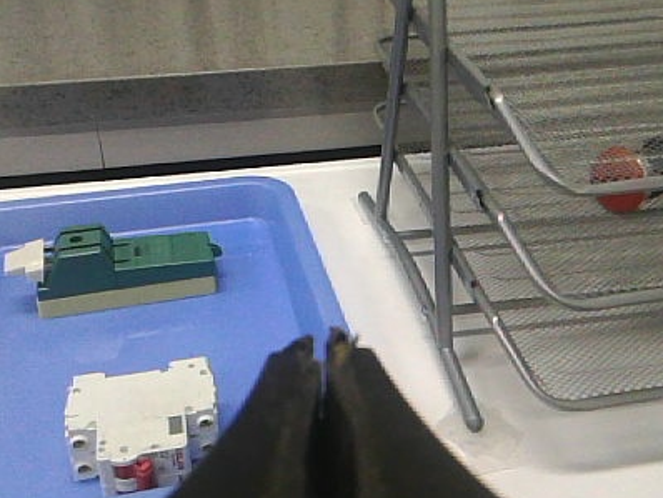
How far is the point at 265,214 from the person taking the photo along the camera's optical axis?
2.148 ft

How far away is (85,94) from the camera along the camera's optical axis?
687 mm

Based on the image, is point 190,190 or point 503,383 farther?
point 190,190

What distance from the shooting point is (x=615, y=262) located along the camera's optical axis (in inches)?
23.11

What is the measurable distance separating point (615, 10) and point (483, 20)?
0.336 feet

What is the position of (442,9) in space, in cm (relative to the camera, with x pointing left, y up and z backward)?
(-6.0, 12.9, -43.6)

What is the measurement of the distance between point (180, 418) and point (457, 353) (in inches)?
7.48

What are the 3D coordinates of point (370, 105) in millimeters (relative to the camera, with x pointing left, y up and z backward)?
(-36, 132, -745)

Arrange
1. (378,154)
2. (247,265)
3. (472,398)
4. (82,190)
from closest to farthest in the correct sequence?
1. (472,398)
2. (247,265)
3. (82,190)
4. (378,154)

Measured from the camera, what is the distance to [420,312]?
1.848 ft

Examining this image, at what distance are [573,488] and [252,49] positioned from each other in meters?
0.484

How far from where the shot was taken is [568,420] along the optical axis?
1.552 feet

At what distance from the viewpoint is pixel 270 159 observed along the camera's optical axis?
762 millimetres

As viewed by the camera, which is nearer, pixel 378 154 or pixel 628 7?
pixel 628 7

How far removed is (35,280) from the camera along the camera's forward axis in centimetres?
53.7

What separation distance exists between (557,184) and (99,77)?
45.0cm

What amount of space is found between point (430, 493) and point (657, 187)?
0.332 m

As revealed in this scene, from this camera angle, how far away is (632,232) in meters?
0.619

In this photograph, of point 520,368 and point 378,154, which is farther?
point 378,154

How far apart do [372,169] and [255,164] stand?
110mm

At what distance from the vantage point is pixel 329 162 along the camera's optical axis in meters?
0.758

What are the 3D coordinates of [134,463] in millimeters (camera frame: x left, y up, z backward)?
(96, -104, -401)

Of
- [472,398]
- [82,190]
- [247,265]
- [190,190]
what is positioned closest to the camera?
[472,398]
